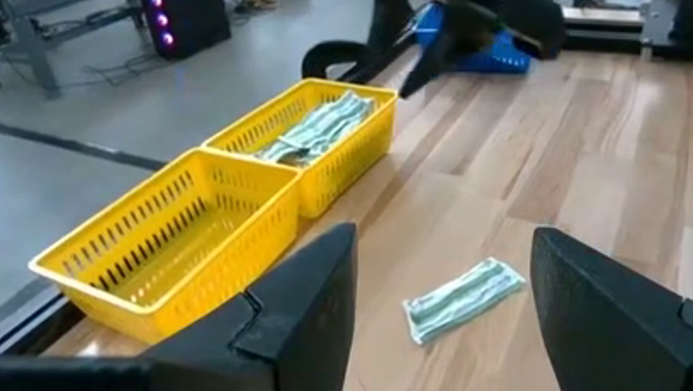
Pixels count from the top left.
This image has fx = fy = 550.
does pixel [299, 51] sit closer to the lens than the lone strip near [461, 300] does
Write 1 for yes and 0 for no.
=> 0
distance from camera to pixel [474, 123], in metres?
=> 0.568m
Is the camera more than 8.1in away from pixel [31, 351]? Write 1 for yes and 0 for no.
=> 1
